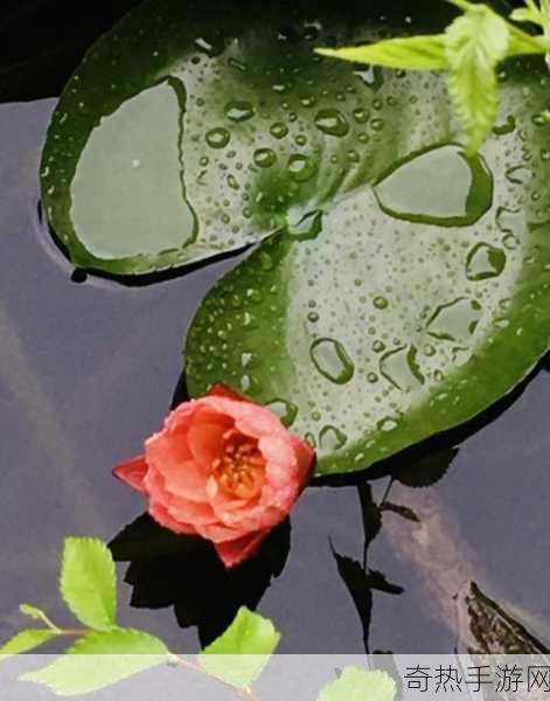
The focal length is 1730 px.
Sanity check: how long is the dew drop @ [437, 188] really (cm)? Just the number.
4.6
Sanity check: how long is the small green leaflet @ [110, 666] really (cm)? Just the number.
5.1
What would you say the width of the pink lotus flower is (cm)? Just the number.
7.3
